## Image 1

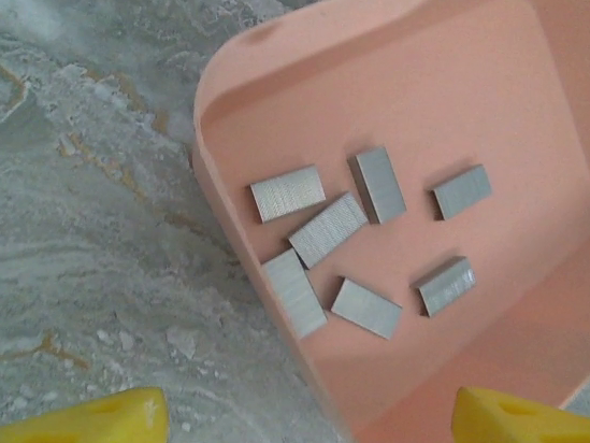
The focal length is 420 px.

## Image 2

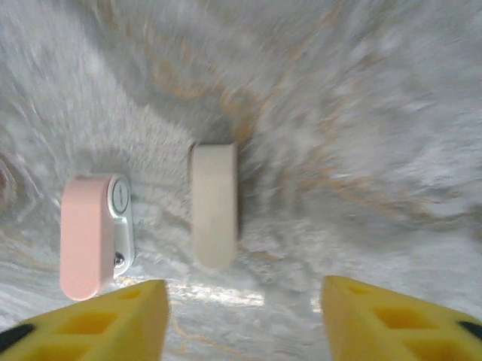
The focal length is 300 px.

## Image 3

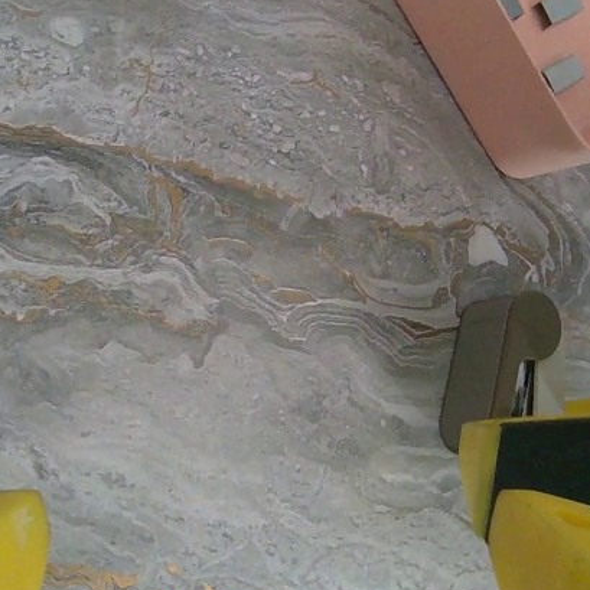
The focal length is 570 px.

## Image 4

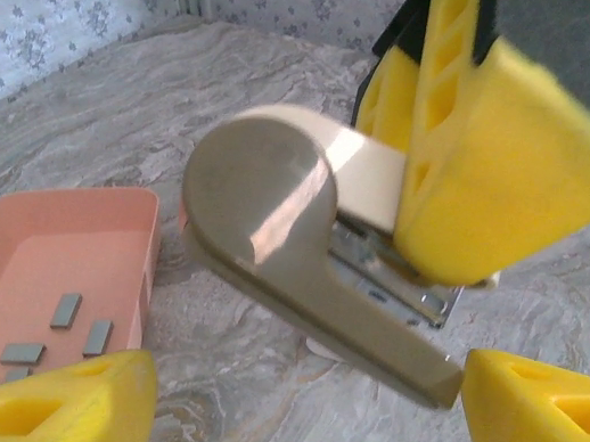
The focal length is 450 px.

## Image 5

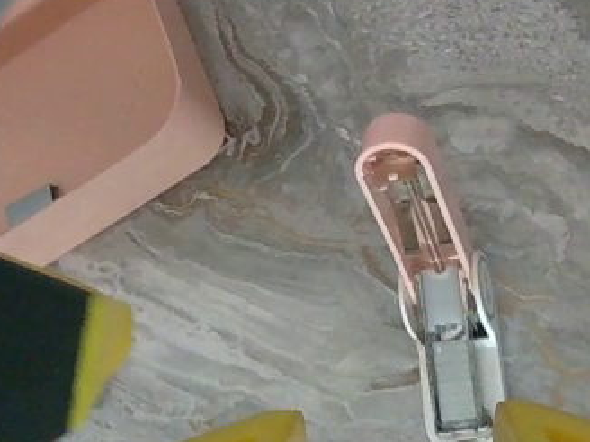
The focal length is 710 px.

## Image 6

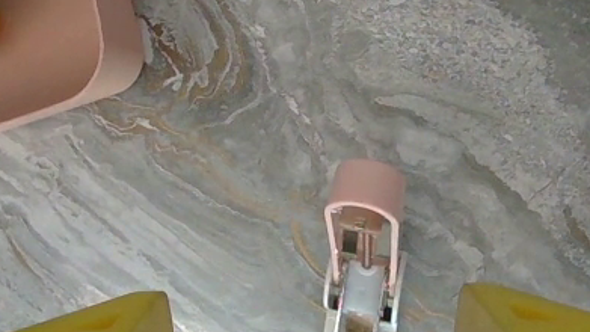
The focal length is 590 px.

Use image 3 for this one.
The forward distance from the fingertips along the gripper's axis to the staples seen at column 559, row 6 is 0.24 m.
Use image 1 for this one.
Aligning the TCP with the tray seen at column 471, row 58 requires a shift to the right.
